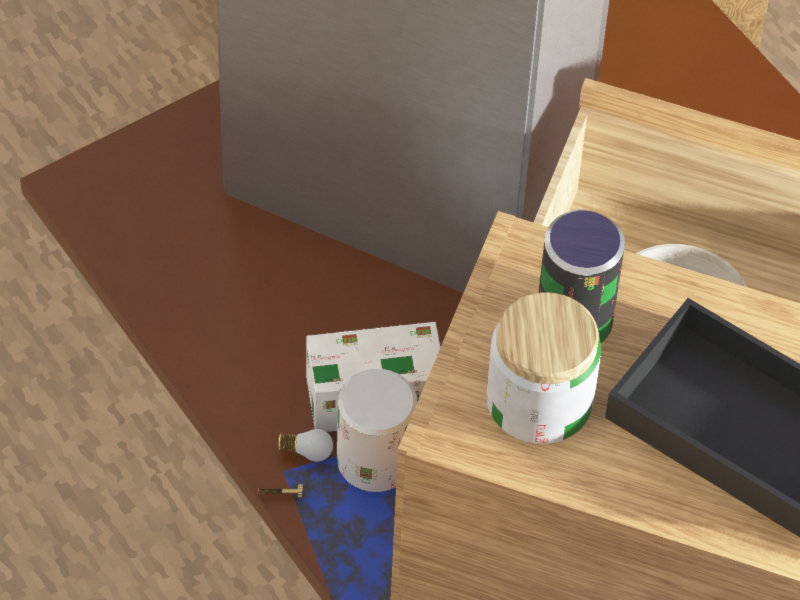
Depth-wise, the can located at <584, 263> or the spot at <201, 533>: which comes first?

the can located at <584, 263>

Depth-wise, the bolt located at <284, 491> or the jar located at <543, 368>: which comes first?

the jar

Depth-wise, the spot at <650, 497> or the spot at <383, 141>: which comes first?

the spot at <650, 497>

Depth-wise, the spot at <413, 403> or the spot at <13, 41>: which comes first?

the spot at <413, 403>

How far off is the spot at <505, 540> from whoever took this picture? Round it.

approx. 247 cm

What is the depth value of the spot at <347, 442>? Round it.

approx. 274 cm

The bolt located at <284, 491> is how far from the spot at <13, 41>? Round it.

approx. 167 cm

